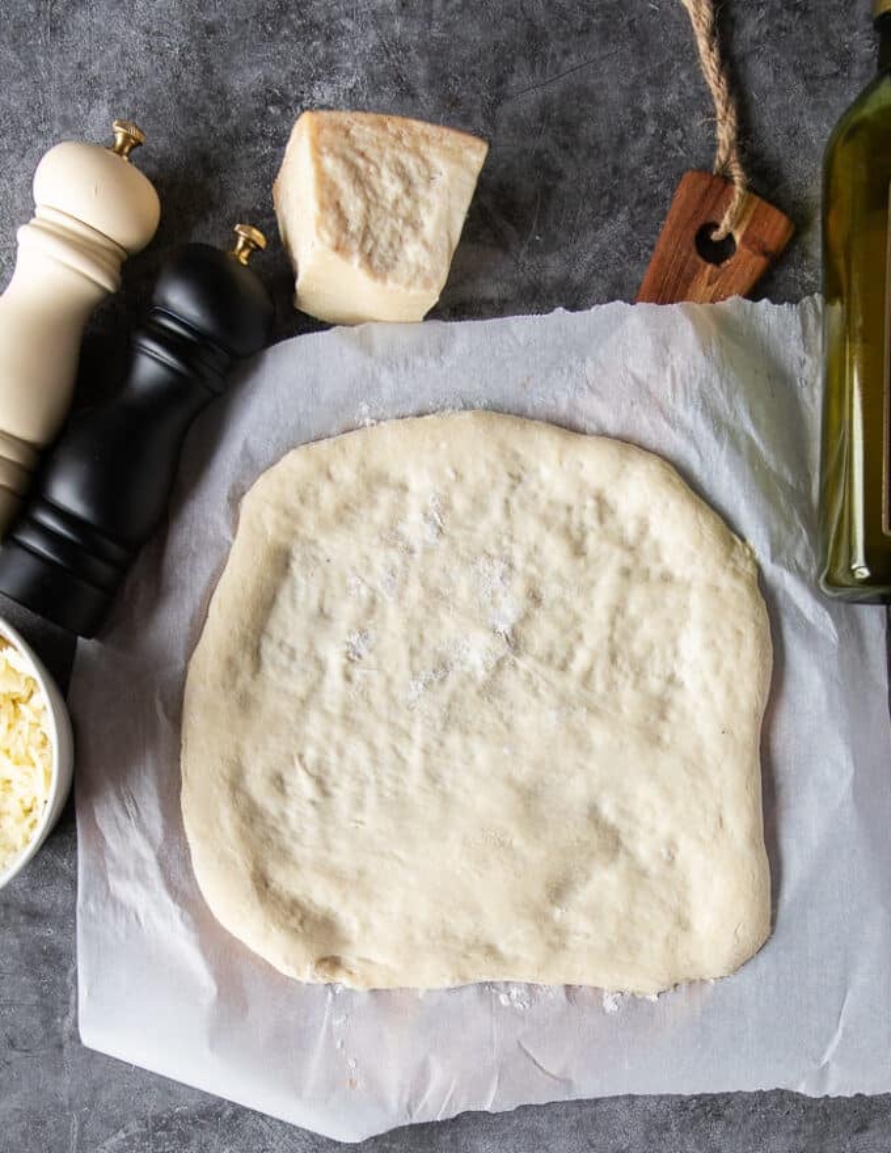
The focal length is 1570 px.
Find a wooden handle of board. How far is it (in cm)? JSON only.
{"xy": [706, 256], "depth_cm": 74.5}
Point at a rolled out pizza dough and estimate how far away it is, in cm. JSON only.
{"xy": [481, 716], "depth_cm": 71.4}
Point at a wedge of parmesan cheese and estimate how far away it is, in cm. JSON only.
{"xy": [372, 211], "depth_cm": 69.1}
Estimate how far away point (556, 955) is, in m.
0.710
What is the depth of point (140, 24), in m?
0.744
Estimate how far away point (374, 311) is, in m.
0.717
